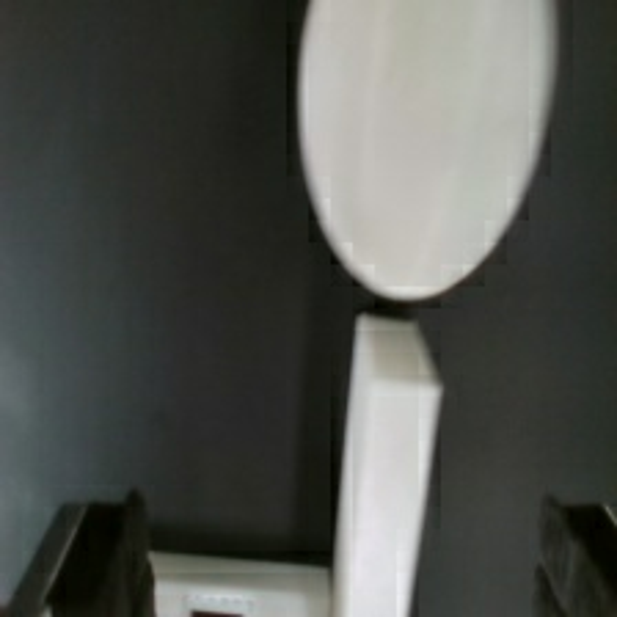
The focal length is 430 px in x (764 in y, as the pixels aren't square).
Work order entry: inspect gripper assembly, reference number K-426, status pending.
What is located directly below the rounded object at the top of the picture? A long white block-like object is located directly below it.
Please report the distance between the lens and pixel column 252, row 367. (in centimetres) 16cm
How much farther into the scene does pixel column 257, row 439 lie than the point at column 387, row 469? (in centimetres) 3cm
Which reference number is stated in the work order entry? The stated reference number is K-426.
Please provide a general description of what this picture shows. The picture shows a pale oval object, a long white block and part of another white object against a dark surface, with dark gripper fingers at the lower corners.
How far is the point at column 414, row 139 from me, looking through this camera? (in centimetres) 10cm
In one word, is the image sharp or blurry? Blurry
